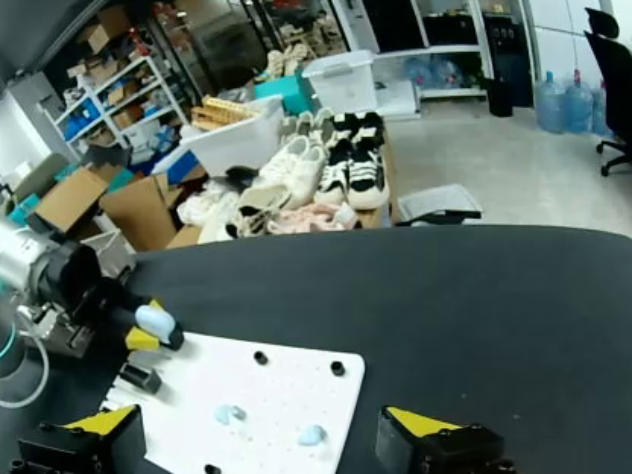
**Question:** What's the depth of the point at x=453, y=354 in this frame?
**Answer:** Estimated at 10.1 inches.

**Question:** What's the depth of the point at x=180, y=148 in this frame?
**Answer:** Estimated at 92.9 inches.

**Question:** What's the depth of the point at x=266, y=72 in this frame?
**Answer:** Estimated at 56.1 inches.

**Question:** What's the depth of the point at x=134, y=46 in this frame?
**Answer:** Estimated at 103.9 inches.

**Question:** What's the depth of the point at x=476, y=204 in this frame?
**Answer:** Estimated at 59.1 inches.

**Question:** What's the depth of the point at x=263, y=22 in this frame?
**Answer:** Estimated at 144.4 inches.

